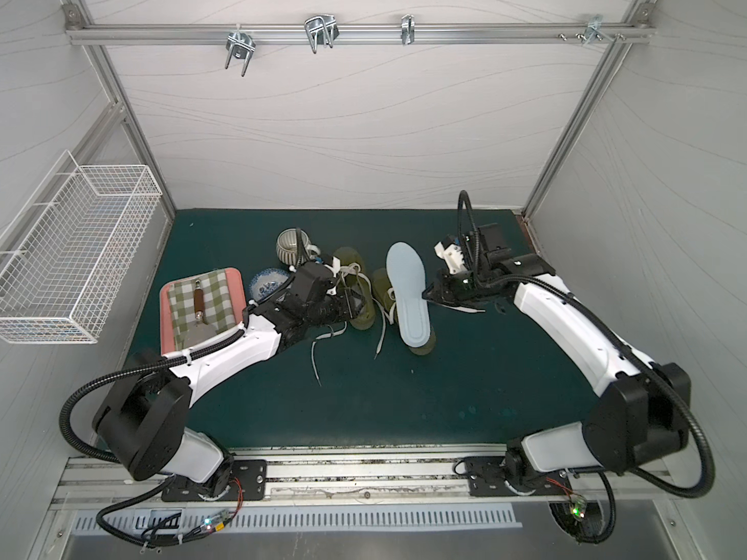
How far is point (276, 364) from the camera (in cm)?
90.6
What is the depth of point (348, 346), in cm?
92.8
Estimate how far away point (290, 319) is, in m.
0.639
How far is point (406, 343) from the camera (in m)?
0.805
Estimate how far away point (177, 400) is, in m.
0.423
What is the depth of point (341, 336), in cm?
96.0
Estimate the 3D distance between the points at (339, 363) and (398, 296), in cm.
22.5
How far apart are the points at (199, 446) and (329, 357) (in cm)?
39.2
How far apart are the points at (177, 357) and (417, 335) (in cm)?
50.4
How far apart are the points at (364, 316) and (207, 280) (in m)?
0.453
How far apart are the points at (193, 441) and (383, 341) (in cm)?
50.7
